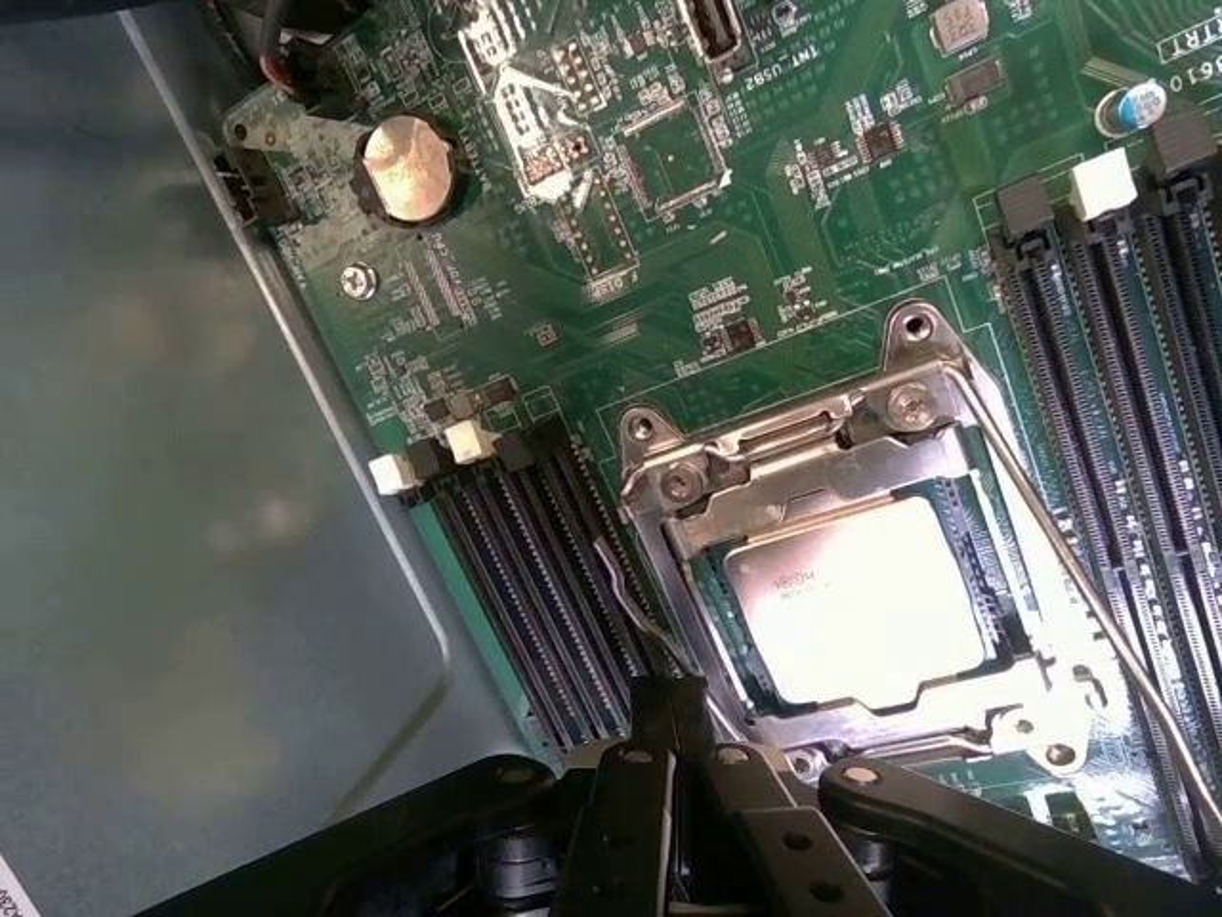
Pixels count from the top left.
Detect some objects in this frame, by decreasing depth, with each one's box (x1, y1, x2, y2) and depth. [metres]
silver screw: [787, 749, 829, 783]; 0.166 m
silver screw: [340, 262, 378, 300]; 0.164 m
silver screw: [628, 416, 655, 443]; 0.160 m
silver screw: [1044, 743, 1077, 766]; 0.156 m
silver screw: [661, 464, 703, 504]; 0.155 m
metal CPU socket: [726, 497, 987, 709]; 0.149 m
green motherboard: [225, 0, 1222, 873]; 0.142 m
silver screw: [888, 382, 936, 432]; 0.137 m
black RAM slot: [997, 227, 1205, 877]; 0.126 m
black RAM slot: [1064, 214, 1222, 785]; 0.122 m
black RAM slot: [1138, 178, 1222, 539]; 0.117 m
blue capacitor: [1096, 80, 1169, 138]; 0.114 m

